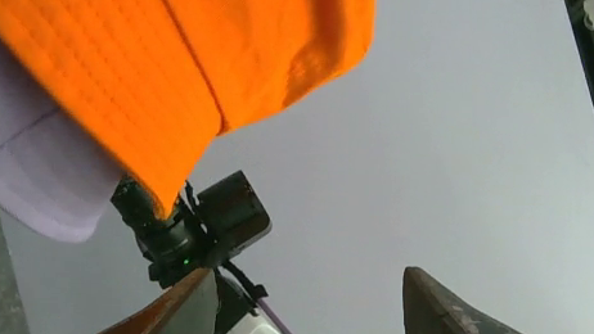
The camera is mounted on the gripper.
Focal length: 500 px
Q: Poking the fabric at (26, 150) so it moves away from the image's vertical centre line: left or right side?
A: Right
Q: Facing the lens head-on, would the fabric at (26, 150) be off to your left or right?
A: Right
